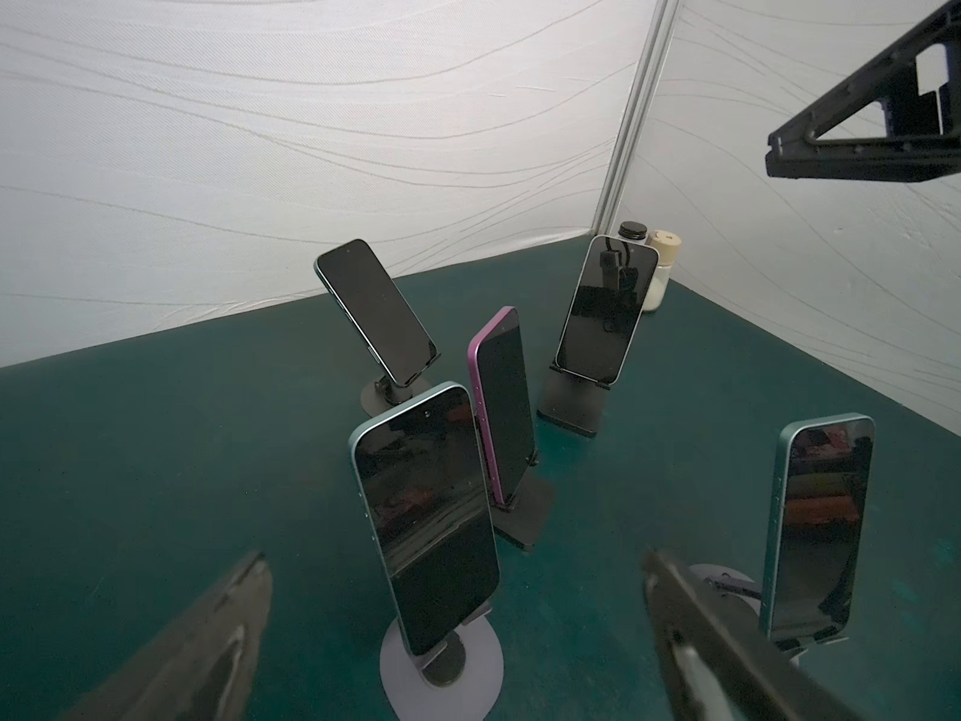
In the wrist camera image, does the purple-edged phone at <504, 416> need to be moved right or left to be at the teal phone at <824, 452>?

right

How should the gripper move laterally to line up with the black stand at <572, 401>: to the right or to the left?

right

If the gripper moves 7 centimetres straight forward, do its fingertips overshoot the position level with the teal phone at <824, 452>?

nope

If the robot picked up the black stand at <572, 401> and carried it to the teal phone at <824, 452>, would that object end up farther from the camera or closer to it than where it started?

closer

Would getting the black stand at <572, 401> to the purple-edged phone at <504, 416> involve moving it closer to the camera or farther from the camera?

closer

